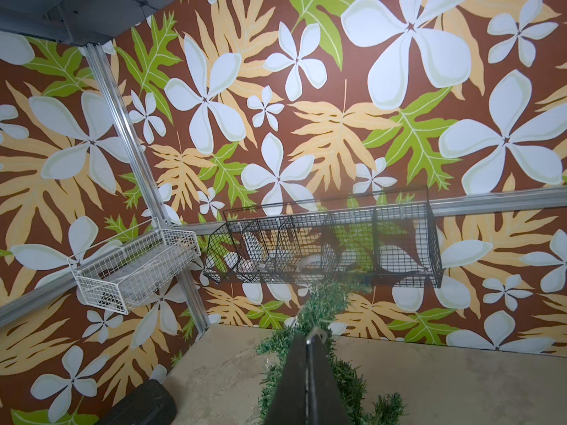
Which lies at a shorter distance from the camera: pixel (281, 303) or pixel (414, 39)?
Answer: Pixel (414, 39).
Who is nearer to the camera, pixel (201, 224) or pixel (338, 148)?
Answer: Pixel (338, 148).
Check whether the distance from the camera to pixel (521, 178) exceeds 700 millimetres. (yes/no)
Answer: No.
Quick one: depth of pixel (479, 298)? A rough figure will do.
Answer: 556 millimetres.
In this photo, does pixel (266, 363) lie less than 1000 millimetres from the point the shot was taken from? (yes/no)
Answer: Yes.
